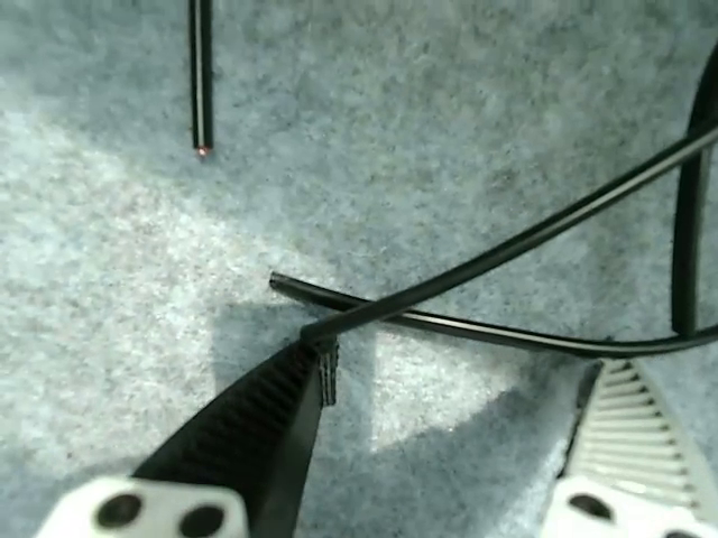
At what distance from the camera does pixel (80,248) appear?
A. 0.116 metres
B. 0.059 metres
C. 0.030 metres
A
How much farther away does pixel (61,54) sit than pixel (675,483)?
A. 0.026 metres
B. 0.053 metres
A
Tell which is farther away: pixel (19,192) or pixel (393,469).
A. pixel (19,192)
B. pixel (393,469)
B
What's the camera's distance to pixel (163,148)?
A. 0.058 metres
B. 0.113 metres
B
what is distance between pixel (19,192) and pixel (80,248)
0.017 metres
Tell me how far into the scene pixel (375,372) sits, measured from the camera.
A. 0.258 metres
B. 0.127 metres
B
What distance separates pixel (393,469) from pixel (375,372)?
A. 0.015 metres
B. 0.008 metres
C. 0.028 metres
C
